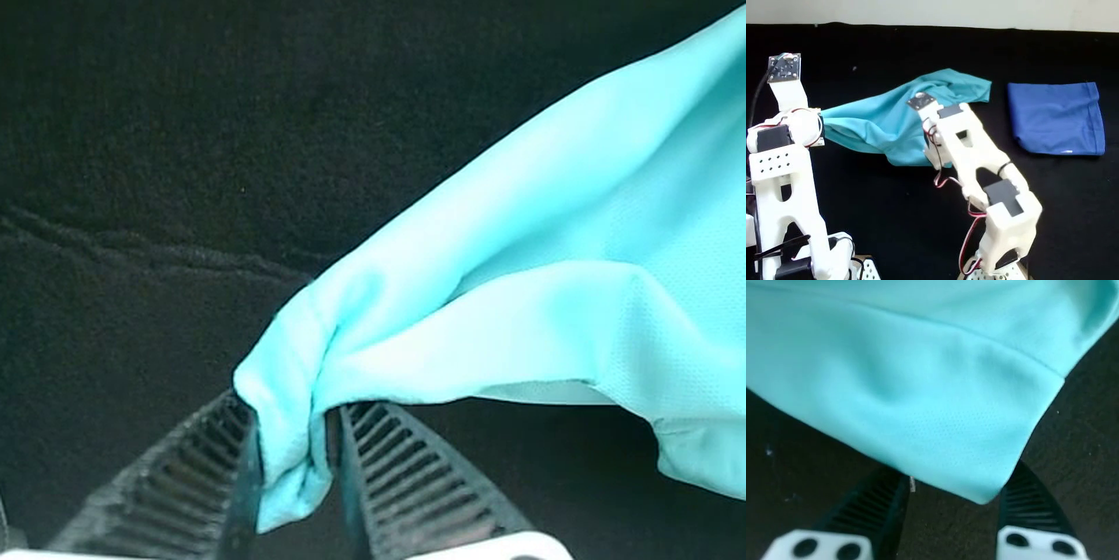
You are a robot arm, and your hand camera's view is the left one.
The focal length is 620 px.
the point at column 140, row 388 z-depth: 245 mm
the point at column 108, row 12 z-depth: 259 mm
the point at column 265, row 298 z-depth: 247 mm
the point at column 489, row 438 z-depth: 239 mm
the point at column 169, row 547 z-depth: 82 mm
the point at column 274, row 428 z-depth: 118 mm
